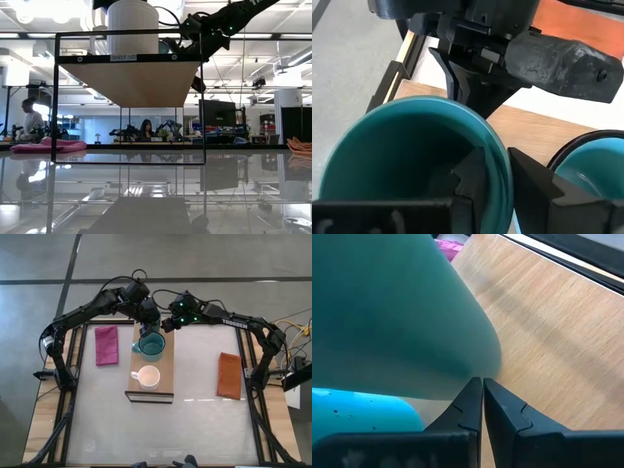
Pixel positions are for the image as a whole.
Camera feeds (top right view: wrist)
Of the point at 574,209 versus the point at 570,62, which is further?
the point at 570,62

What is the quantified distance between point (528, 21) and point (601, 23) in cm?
44.6

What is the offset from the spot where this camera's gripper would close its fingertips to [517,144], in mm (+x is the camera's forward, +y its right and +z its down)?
(124, 41, 10)

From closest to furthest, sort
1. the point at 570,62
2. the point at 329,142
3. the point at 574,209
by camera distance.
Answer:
1. the point at 574,209
2. the point at 570,62
3. the point at 329,142

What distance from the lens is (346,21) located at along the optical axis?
1.520m

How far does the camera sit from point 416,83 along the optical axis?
0.844 ft

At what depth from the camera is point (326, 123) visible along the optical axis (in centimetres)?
124.2

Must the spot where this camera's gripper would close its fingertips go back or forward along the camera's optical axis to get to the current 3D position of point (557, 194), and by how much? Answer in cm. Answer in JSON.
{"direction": "back", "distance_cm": 5.0}

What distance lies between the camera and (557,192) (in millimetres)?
60

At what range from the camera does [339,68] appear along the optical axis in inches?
54.22

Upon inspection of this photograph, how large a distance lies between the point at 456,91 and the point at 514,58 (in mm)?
76

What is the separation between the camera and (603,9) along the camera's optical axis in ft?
1.591

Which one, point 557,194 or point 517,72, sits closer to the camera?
point 557,194

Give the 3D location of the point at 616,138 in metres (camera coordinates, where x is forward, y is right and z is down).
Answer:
(0.137, 0.101, 0.014)

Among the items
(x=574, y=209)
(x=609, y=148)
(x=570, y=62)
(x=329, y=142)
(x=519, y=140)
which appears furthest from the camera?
(x=329, y=142)

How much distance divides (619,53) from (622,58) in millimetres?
31

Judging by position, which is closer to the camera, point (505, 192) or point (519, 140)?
point (505, 192)

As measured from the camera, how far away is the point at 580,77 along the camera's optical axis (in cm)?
8.7

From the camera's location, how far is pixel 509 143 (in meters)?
0.233

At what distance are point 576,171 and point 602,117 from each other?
264mm

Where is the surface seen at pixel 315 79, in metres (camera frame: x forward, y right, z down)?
(1.356, -0.962, -0.239)

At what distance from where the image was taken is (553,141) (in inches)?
9.22

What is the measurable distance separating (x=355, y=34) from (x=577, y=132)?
163.8 centimetres

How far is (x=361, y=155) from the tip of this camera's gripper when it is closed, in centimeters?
7.3

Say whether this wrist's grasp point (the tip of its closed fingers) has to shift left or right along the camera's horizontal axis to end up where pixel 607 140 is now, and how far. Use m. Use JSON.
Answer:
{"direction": "right", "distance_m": 0.081}

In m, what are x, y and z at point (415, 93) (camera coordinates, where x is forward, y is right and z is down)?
(0.254, -0.062, -0.027)
